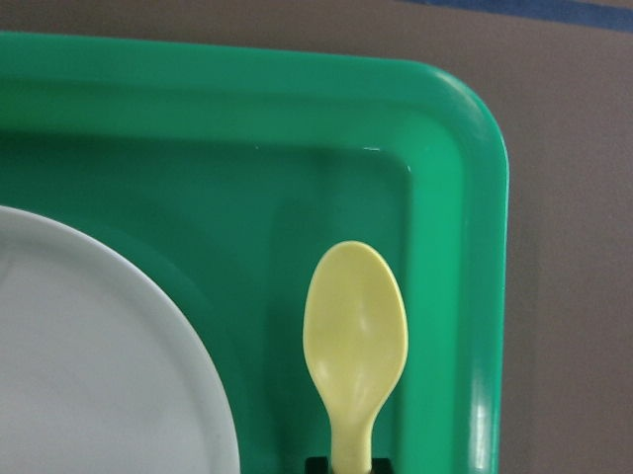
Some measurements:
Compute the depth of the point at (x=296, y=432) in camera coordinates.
About 17.7 cm.
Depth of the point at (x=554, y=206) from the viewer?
About 18.8 cm.
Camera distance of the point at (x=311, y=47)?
About 18.0 cm.
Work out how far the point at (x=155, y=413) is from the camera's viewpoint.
About 16.7 cm.
